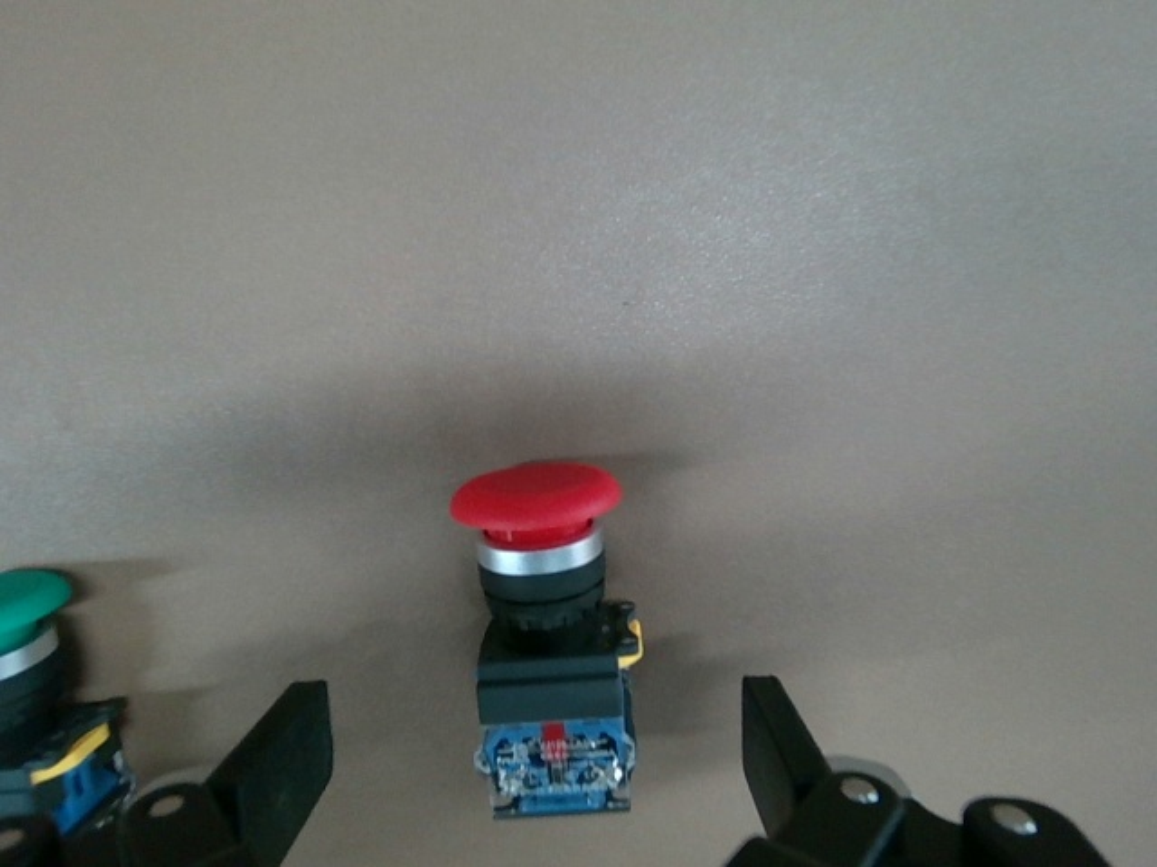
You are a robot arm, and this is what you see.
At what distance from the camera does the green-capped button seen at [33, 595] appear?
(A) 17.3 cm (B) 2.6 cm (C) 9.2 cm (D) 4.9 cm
(A)
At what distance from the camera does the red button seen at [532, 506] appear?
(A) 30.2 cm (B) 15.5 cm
(B)
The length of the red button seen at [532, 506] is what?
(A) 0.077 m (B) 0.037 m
(B)
